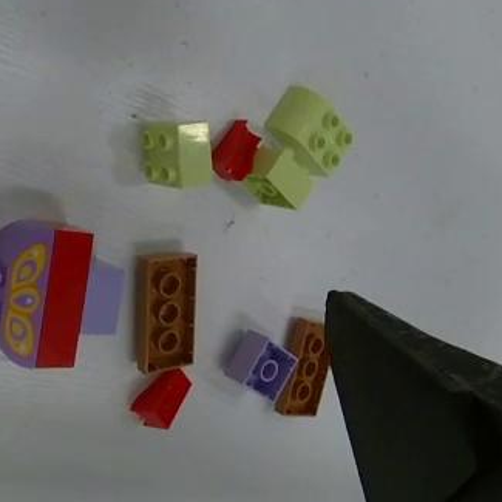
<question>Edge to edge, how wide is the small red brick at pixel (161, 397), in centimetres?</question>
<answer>2.2 cm, roughly.</answer>
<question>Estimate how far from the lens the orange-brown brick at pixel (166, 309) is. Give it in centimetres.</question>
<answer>Looks like 33.5 cm.</answer>
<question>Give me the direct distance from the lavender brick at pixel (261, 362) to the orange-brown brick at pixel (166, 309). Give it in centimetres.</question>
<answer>Somewhere around 7.2 cm.</answer>
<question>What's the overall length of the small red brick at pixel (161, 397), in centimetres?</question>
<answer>It comes to about 3.5 cm.</answer>
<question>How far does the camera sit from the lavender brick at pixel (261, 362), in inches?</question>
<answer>Approximately 14.3 in.</answer>
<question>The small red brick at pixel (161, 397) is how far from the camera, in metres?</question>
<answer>The camera is 0.332 m from the small red brick at pixel (161, 397).</answer>
